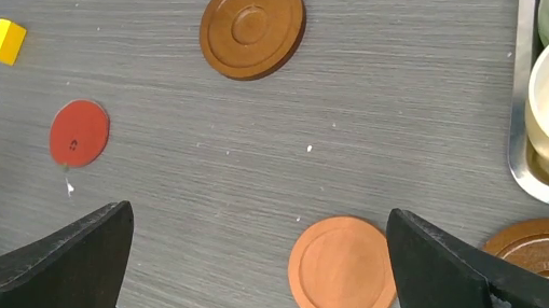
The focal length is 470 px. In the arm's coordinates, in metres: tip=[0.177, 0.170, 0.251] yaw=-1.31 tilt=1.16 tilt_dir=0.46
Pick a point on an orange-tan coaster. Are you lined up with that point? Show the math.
Orange-tan coaster: pixel (342, 272)
Where the gripper would land if lowered vertically: (391, 253)
Offset right in the image ≈ -0.038 m
Offset up in the image ≈ -0.015 m
Image right, in the arm's axes = (cos(yaw), sin(yaw)) = (cos(-1.31), sin(-1.31)) = (0.258, -0.966)
Image up, in the arm's axes = (-sin(yaw), cos(yaw)) = (0.966, 0.258)
Move = offset right × image right + offset up × image up = -0.038 × (0.258, -0.966) + (-0.015) × (0.966, 0.258) = (-0.024, 0.033) m
Target = tip + move = (0.177, 0.170) + (-0.024, 0.033) = (0.153, 0.203) m
Length of the move = √((-0.024)² + 0.033²) = 0.041 m
Lined up (within 0.02 m)? 0.041 ≥ 0.02, so no
